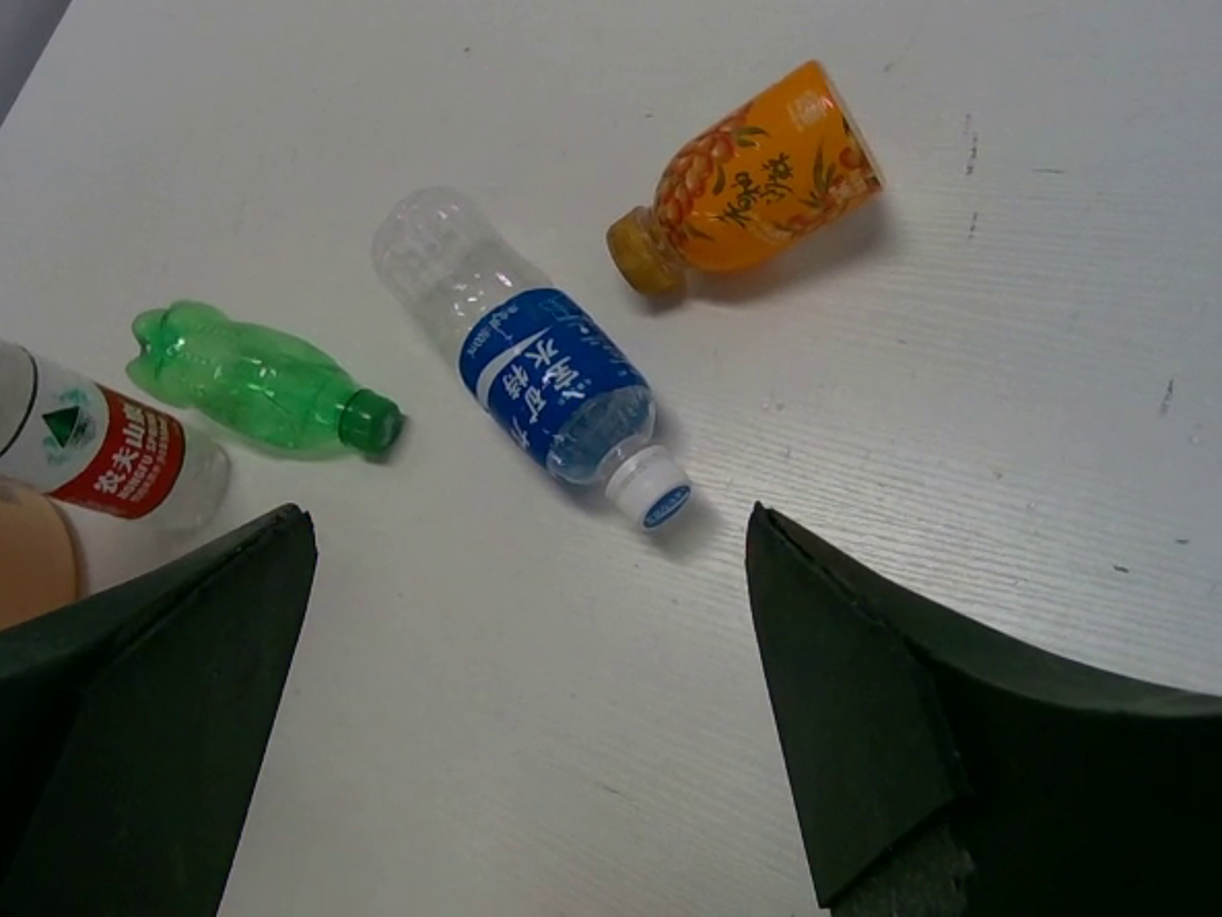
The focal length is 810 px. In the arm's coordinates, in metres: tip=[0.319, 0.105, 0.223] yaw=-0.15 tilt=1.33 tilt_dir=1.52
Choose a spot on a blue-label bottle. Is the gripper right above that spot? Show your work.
Blue-label bottle: pixel (532, 394)
Going straight down, the gripper lands at: (747, 670)
Error right in the image ≈ -0.068 m
Error up in the image ≈ 0.106 m
Image right, in the arm's axes = (cos(yaw), sin(yaw)) = (cos(-0.15), sin(-0.15)) = (0.989, -0.149)
Image up, in the arm's axes = (-sin(yaw), cos(yaw)) = (0.149, 0.989)
Move = error right × image right + error up × image up = -0.068 × (0.989, -0.149) + 0.106 × (0.149, 0.989) = (-0.051, 0.115) m
New position = tip + move = (0.319, 0.105) + (-0.051, 0.115) = (0.268, 0.220) m
Length of the move = √((-0.051)² + 0.115²) = 0.126 m
Lined up (within 0.02 m)? 0.126 ≥ 0.02, so no
